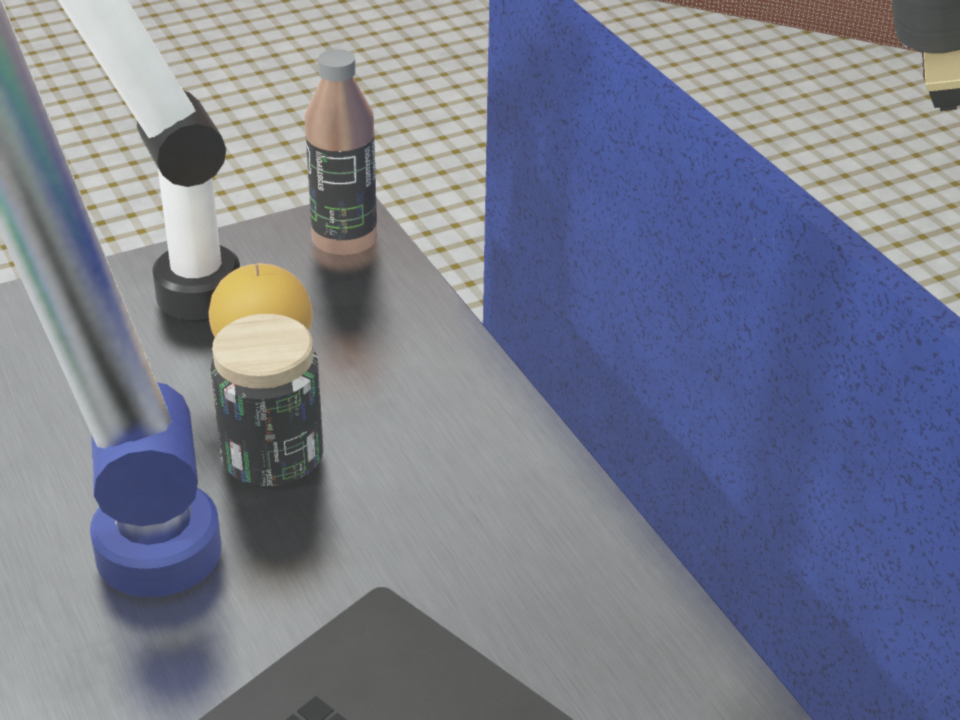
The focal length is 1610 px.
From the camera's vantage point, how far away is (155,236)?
9.218ft

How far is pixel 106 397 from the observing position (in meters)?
0.975

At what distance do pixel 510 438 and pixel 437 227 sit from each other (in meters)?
1.676

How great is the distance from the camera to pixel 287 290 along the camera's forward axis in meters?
1.226

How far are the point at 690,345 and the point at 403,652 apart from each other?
38.2cm

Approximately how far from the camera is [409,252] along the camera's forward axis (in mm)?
1384

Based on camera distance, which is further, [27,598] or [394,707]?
[27,598]

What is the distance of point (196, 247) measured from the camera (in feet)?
4.177

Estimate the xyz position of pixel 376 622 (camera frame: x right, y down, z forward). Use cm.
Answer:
(-6.7, 16.9, 103.7)

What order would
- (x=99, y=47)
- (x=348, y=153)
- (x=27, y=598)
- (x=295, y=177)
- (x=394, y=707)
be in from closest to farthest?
(x=394, y=707) < (x=27, y=598) < (x=99, y=47) < (x=348, y=153) < (x=295, y=177)

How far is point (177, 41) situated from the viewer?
337.4cm

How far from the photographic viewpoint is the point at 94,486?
3.297ft

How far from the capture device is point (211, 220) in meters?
1.269

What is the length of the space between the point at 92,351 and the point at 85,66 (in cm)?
247.5

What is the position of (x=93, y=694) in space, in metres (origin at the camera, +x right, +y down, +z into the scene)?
(-0.241, 0.209, 1.003)

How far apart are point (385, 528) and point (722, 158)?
0.355 metres

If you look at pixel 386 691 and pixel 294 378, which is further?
pixel 294 378

